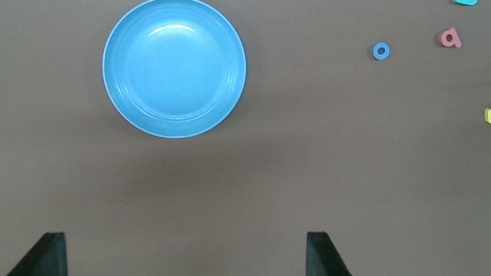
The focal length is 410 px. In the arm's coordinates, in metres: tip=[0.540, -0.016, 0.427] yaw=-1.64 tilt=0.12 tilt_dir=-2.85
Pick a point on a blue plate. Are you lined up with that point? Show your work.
Blue plate: pixel (176, 66)
Going straight down, the gripper lands at: (193, 71)
Error right in the picture ≈ -0.024 m
Error up in the picture ≈ 0.007 m
Picture right, in the arm's axes = (cos(yaw), sin(yaw)) = (cos(-1.64), sin(-1.64)) = (-0.069, -0.998)
Picture up, in the arm's axes = (-sin(yaw), cos(yaw)) = (0.998, -0.069)
Move = error right × picture right + error up × picture up = -0.024 × (-0.069, -0.998) + 0.007 × (0.998, -0.069) = (0.009, 0.023) m
Goal = tip + move = (0.540, -0.016) + (0.009, 0.023) = (0.549, 0.007) m
Distance to move = √(0.009² + 0.023²) = 0.025 m
Lined up (within 0.02 m)? 0.025 ≥ 0.02, so no
